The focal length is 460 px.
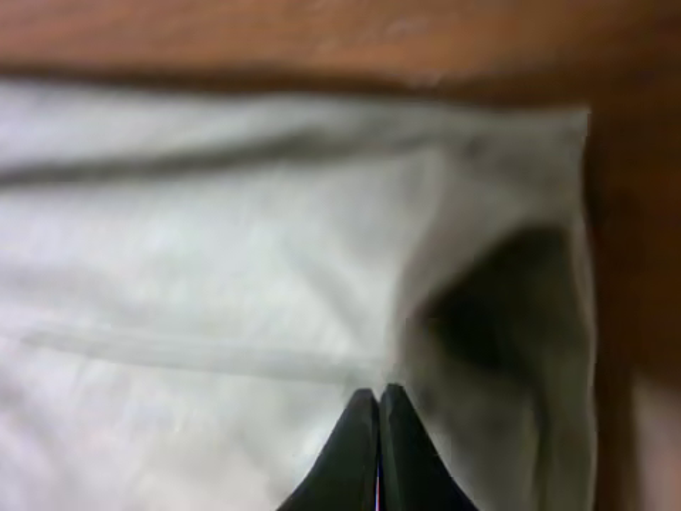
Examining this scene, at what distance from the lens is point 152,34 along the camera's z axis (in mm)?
129

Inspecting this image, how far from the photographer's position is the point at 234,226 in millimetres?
129

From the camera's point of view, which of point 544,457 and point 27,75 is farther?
point 27,75

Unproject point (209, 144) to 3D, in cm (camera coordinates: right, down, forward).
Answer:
(-3.5, -3.0, 12.6)

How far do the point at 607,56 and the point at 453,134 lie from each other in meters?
0.03

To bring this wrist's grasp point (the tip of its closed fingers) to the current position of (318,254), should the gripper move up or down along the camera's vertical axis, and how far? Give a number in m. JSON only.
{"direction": "up", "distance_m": 0.035}

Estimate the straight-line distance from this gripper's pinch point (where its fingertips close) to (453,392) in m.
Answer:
0.02

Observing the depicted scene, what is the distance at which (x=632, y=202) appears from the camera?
0.261ft

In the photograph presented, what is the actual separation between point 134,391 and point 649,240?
167 mm

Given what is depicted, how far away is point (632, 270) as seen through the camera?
0.08 m

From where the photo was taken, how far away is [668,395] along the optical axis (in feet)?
0.28

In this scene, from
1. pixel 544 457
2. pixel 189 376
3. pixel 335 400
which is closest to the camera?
pixel 544 457

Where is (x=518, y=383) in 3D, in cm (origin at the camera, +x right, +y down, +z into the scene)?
(3.9, 2.8, 9.8)

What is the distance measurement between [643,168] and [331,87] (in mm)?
66

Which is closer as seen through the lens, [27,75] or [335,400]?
[335,400]

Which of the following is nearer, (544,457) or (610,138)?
(610,138)

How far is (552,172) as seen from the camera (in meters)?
0.08

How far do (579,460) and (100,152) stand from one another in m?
0.16

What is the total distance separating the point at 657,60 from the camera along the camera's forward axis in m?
0.07

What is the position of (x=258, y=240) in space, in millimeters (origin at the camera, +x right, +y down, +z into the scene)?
(-22, -4, 126)

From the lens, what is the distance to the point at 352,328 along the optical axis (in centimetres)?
11.7

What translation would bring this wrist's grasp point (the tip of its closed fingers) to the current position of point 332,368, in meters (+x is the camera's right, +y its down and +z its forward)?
(-0.010, -0.004, 0.029)

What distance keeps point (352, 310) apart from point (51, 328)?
13.8 cm

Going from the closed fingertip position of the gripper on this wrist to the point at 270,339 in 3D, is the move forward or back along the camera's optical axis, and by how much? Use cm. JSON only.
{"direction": "forward", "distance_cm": 3.8}

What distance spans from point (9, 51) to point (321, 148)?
0.13 m

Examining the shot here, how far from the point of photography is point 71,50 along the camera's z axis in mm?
148

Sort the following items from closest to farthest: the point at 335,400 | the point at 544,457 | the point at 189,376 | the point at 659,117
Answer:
the point at 659,117 → the point at 544,457 → the point at 335,400 → the point at 189,376
